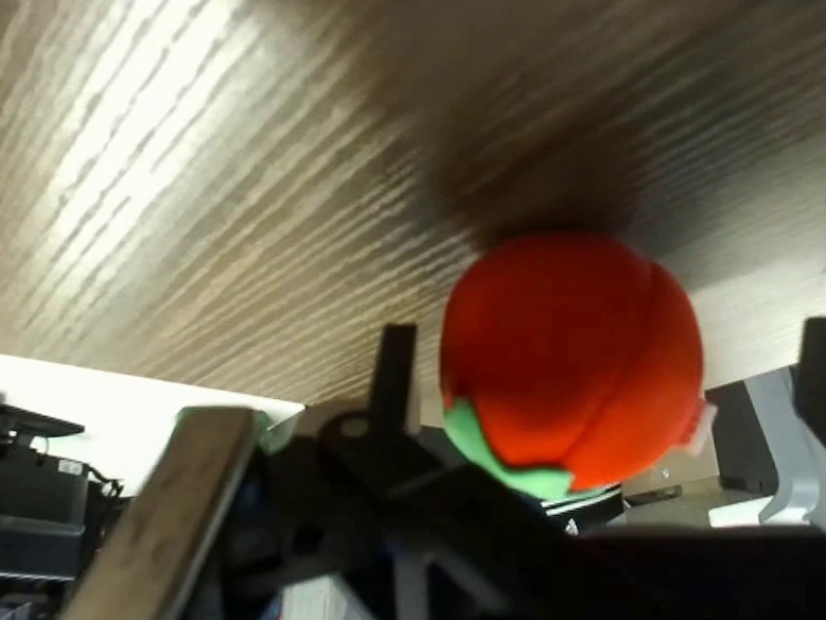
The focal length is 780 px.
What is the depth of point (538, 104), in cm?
11.7
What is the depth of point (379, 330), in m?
0.20
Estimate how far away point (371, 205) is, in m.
0.14
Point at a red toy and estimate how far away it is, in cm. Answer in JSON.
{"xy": [570, 334], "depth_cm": 13.3}
